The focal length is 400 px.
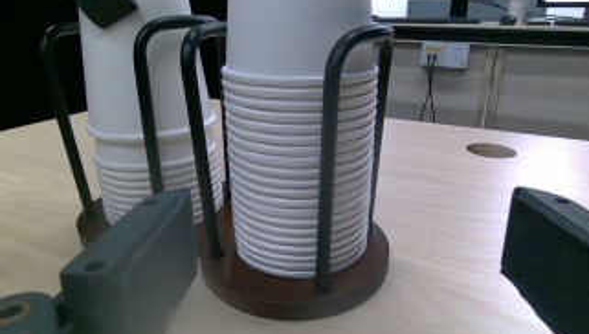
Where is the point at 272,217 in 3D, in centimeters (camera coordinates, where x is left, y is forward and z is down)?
(1.0, 18.7, 2.4)

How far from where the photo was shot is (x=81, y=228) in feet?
0.828

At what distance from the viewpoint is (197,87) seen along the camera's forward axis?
0.184 meters

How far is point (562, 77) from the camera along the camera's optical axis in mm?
1380

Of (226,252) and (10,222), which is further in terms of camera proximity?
(10,222)

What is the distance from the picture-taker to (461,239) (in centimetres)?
24.9

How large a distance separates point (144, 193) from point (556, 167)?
35.5 centimetres

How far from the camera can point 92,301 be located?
0.062 meters

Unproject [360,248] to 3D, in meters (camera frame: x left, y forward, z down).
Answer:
(-0.036, 0.210, 0.044)

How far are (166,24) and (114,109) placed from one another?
54 millimetres

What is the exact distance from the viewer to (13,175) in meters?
0.374

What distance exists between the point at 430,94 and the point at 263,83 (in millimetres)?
1558

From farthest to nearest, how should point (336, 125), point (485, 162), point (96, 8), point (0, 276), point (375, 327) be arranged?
point (485, 162) > point (0, 276) > point (96, 8) > point (375, 327) > point (336, 125)

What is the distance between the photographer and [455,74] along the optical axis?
1546 millimetres

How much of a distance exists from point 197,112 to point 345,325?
4.73 inches

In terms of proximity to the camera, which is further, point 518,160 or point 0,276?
point 518,160

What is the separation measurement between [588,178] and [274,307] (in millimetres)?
310

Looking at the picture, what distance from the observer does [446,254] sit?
23.3 cm

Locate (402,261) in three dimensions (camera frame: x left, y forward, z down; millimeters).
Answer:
(-64, 228, 55)

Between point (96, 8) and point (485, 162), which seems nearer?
point (96, 8)

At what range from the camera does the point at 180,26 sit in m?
0.211

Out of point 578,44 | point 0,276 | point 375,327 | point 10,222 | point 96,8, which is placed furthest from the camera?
point 578,44

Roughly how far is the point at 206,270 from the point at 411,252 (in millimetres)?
121
